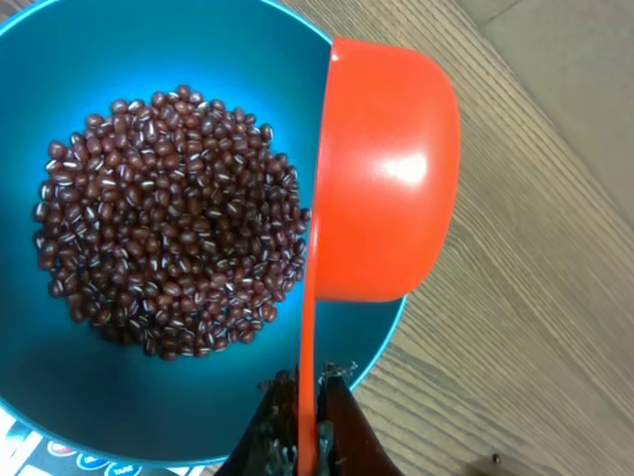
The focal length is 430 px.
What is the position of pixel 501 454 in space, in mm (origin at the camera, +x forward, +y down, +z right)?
(332, 169, 144)

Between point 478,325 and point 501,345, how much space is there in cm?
2.9

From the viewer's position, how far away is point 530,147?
372mm

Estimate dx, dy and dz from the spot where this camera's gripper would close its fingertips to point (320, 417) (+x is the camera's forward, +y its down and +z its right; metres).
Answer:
(-0.016, -0.002, 0.000)

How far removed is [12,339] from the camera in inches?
5.54

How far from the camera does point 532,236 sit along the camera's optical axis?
366 millimetres

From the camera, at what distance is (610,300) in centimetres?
40.8

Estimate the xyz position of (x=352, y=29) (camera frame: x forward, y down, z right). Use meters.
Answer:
(0.300, -0.147, 0.025)

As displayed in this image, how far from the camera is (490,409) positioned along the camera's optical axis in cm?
33.1

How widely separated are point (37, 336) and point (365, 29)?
27.5 centimetres

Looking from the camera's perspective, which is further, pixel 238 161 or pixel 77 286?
pixel 238 161

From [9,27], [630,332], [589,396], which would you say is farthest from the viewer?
[630,332]

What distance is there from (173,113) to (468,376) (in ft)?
0.898

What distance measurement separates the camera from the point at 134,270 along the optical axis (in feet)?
0.593

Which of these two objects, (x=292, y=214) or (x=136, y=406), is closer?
(x=136, y=406)

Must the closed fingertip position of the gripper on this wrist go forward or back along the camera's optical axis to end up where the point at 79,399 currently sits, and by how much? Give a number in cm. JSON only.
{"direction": "forward", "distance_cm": 5.0}

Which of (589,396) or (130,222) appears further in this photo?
(589,396)

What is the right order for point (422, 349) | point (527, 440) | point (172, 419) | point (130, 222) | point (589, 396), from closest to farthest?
point (172, 419)
point (130, 222)
point (422, 349)
point (527, 440)
point (589, 396)

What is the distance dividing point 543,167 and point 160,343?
1.143ft

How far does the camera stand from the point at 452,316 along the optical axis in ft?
1.053

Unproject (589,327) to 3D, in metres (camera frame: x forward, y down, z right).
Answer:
(0.391, 0.082, 0.251)

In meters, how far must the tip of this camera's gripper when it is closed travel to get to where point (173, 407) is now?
0.096

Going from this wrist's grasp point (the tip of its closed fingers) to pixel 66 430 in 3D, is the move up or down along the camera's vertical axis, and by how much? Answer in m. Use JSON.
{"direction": "down", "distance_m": 0.023}

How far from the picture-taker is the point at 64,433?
12.6 centimetres

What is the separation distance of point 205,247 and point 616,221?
0.415 meters

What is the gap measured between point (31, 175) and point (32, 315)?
0.175 ft

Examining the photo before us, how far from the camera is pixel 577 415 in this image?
1.230ft
